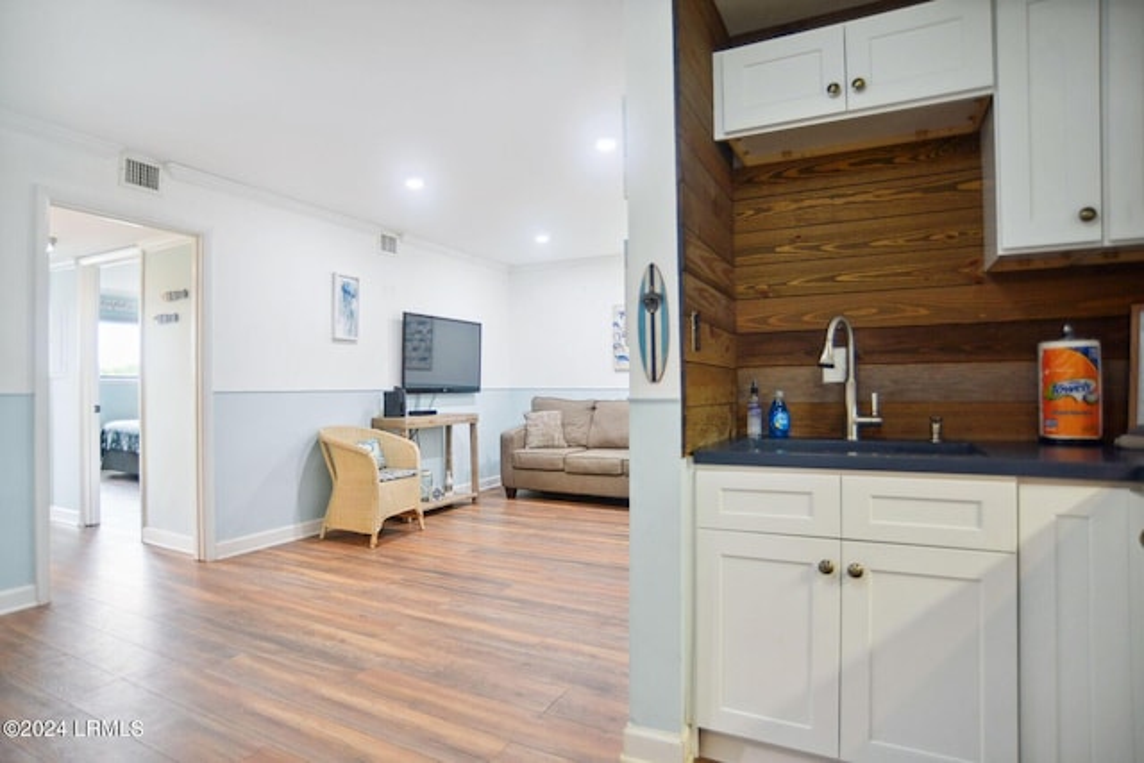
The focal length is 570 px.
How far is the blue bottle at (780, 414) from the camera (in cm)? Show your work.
Edges: (778, 390), (779, 439)
Physical size ≈ 17.3 cm
Size in pixels = √((779 − 778)² + (439 − 390)²) = 49 px
Depth = focal length × physical size ÷ size in pixels = 570 × 17.3 ÷ 49 = 201.2 cm
